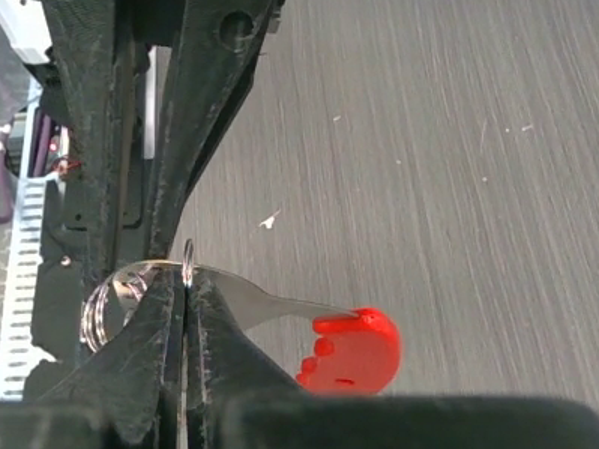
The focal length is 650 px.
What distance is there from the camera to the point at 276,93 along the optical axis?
61.9 cm

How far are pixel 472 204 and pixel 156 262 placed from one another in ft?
1.453

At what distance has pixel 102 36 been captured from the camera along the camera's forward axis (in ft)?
0.473

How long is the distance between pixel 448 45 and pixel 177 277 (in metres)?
0.559

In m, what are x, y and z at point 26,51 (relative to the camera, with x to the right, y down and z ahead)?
(-0.198, -0.125, 0.445)

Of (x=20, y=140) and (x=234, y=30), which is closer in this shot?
(x=234, y=30)

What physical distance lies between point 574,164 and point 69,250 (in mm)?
440

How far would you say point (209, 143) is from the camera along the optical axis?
0.552 feet

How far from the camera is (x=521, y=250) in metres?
0.561

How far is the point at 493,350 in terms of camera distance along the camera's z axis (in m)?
0.526

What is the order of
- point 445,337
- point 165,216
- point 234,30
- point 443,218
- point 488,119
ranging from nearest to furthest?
point 234,30 → point 165,216 → point 445,337 → point 443,218 → point 488,119

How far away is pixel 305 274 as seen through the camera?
0.546 m

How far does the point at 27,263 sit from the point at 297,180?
247 millimetres

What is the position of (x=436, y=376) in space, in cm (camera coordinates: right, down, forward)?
(10.1, 11.5, 51.6)

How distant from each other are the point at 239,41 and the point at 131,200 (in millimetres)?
56

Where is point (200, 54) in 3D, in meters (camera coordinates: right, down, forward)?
(-0.023, -0.040, 0.150)

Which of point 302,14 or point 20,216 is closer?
point 20,216

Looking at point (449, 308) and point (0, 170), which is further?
point (0, 170)

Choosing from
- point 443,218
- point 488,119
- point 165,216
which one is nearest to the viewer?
point 165,216

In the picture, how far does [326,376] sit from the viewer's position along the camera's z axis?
0.195 m

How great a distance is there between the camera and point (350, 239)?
0.560 m

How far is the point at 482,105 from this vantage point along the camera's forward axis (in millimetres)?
619

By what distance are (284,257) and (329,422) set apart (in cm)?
51.6
